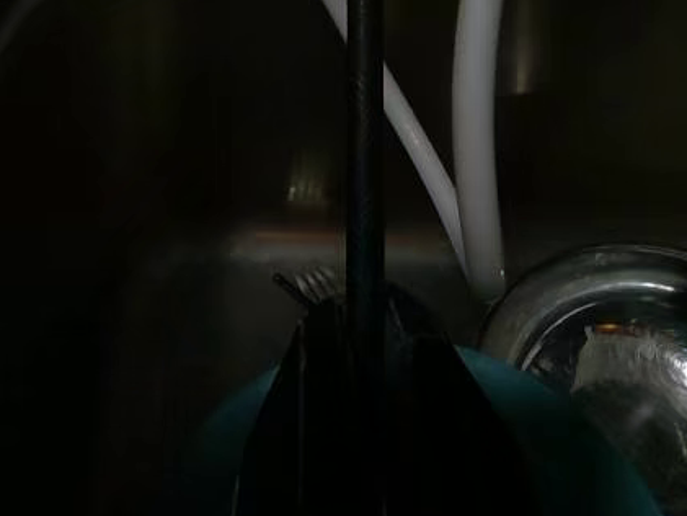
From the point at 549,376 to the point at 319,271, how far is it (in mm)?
126

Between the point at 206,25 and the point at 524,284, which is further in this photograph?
the point at 524,284

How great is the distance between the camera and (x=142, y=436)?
0.29 meters

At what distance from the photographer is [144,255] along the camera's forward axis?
32.1 centimetres

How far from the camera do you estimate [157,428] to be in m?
0.29

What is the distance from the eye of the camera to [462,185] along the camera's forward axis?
149 mm

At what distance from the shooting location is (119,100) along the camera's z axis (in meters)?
0.26

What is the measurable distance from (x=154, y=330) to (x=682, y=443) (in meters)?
0.25

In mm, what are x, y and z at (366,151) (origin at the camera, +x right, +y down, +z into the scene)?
(3, -16, 98)

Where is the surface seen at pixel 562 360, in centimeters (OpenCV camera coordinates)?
(10.0, 4.6, 31.0)

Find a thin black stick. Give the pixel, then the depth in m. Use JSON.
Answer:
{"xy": [361, 82], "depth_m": 0.097}

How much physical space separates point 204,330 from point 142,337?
3.2 cm

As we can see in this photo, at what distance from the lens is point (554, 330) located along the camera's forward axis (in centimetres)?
32.0

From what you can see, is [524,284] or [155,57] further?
[524,284]

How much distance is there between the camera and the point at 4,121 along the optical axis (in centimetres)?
19.9

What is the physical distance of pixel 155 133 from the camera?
0.937ft

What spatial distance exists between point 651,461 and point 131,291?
0.25 m
